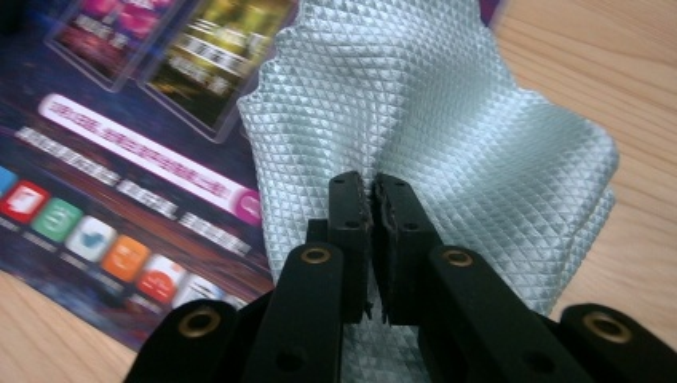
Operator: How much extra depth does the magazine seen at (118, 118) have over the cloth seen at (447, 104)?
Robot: 2.2 centimeters
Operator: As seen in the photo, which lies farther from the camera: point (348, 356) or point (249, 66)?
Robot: point (249, 66)
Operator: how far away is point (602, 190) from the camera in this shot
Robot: 9.5 centimeters
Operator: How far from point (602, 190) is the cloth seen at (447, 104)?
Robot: 4.9 centimeters
